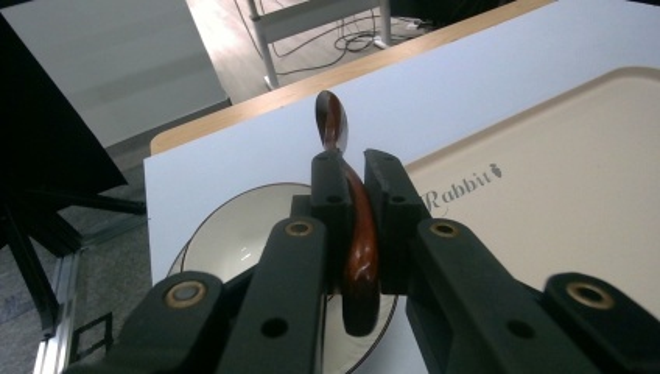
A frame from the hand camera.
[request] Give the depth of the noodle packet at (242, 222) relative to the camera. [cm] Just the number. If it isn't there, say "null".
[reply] null
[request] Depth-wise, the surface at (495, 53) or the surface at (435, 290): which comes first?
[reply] surface at (435, 290)
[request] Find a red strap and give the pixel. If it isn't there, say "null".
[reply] null
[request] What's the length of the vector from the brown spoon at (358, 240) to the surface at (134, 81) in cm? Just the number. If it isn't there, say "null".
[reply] 182.7
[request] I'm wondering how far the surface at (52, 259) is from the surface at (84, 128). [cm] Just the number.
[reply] 53.6
